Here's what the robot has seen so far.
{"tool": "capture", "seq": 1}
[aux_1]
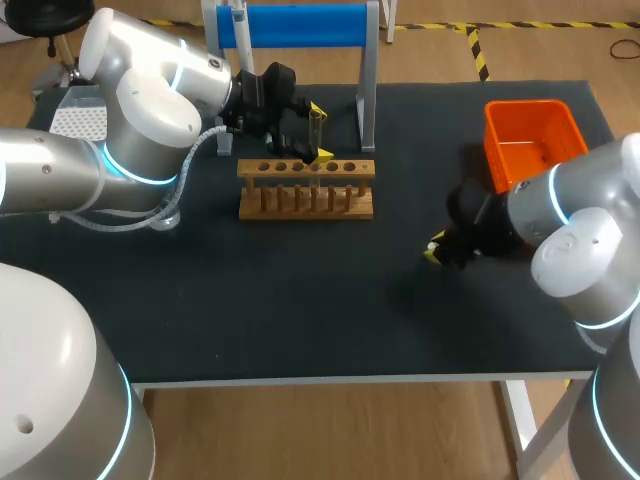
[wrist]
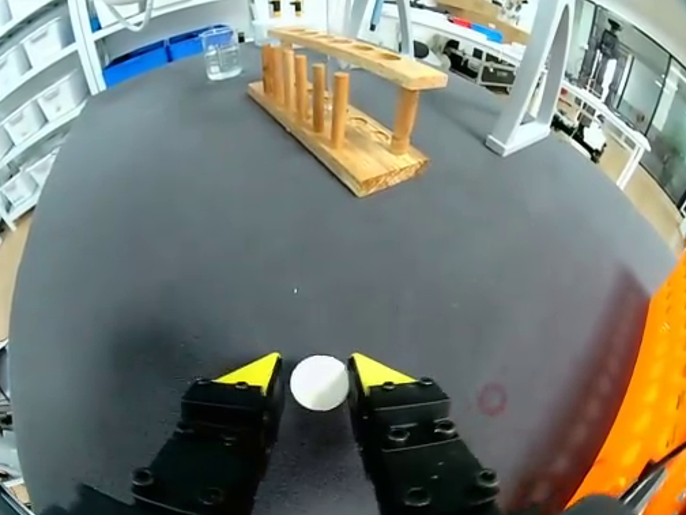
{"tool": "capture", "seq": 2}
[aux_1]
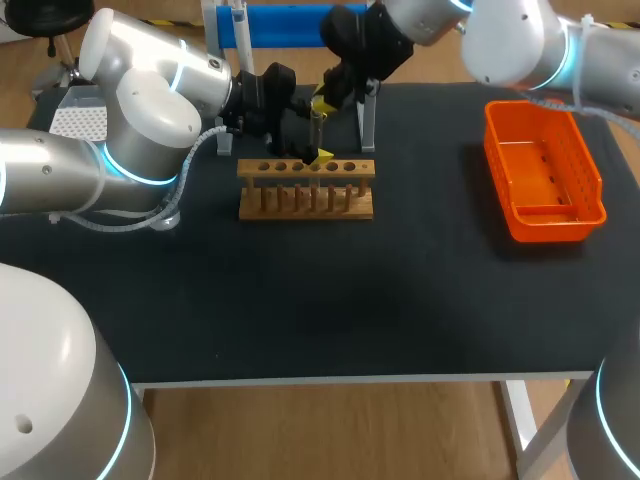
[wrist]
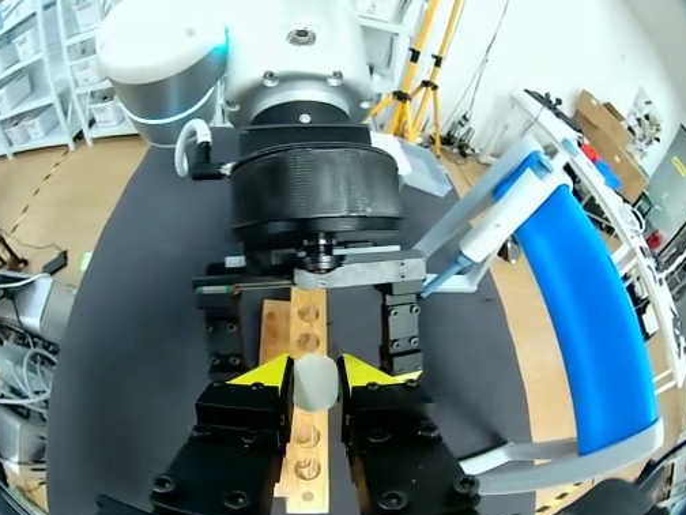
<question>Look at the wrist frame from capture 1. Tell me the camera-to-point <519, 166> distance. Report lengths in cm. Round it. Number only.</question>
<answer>25</answer>
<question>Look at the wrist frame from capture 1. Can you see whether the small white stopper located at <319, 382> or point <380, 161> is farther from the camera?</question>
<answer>point <380, 161></answer>
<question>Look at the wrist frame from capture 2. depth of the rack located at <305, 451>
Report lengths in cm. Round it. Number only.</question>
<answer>20</answer>
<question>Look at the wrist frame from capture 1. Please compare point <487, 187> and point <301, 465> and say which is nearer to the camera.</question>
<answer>point <301, 465></answer>
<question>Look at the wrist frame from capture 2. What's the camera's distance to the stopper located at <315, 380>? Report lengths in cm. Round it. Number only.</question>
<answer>13</answer>
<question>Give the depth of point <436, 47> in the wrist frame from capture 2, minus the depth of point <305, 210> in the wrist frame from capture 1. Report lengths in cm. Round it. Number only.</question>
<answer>148</answer>
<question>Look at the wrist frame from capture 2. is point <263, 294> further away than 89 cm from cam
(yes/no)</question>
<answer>no</answer>
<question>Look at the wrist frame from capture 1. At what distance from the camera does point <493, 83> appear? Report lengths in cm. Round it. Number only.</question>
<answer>260</answer>
